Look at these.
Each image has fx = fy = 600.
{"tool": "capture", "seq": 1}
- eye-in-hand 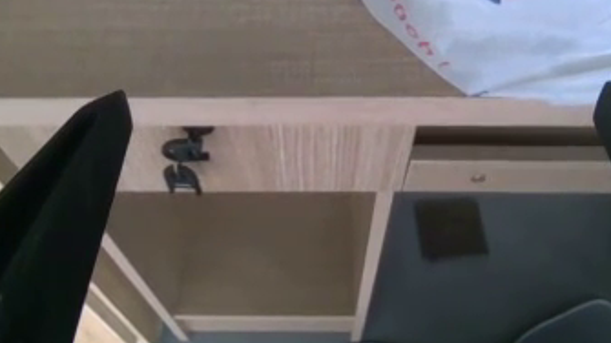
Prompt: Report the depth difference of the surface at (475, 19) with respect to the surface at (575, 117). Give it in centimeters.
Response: About -5.5 cm

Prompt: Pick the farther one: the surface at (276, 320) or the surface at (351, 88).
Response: The surface at (276, 320)

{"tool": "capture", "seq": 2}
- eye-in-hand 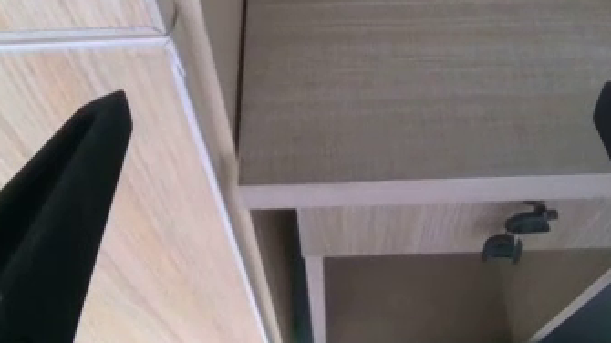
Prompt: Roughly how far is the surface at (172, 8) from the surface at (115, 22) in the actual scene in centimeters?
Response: About 2.3 cm

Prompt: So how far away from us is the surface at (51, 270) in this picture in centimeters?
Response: About 9.5 cm

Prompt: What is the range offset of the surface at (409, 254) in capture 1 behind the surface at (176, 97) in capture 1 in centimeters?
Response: About 68.9 cm

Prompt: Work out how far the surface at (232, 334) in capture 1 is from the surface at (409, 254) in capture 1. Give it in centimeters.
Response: About 32.2 cm

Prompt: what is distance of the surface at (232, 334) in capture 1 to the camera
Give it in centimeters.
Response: About 97.1 cm

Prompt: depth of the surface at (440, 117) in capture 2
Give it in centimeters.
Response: About 34.2 cm

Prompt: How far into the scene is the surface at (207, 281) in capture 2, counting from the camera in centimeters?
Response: About 46.9 cm

